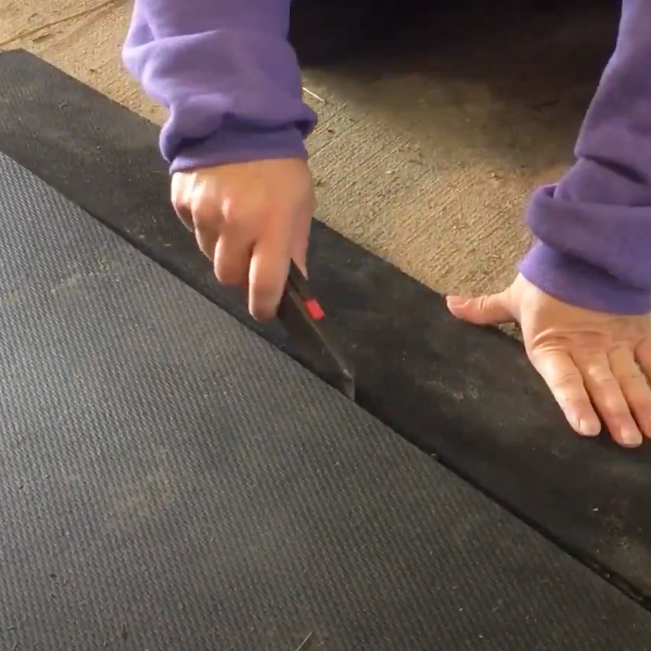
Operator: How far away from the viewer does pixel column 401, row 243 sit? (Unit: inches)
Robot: Around 44.0 in
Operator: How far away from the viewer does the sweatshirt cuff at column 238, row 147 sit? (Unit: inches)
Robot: Around 33.8 in
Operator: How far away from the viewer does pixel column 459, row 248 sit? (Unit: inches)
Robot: Around 43.7 in
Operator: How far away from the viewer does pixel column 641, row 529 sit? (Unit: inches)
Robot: Around 34.9 in
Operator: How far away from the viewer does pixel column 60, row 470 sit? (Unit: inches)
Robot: Around 36.6 in
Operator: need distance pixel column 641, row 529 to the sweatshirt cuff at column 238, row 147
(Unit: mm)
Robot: Around 369 mm
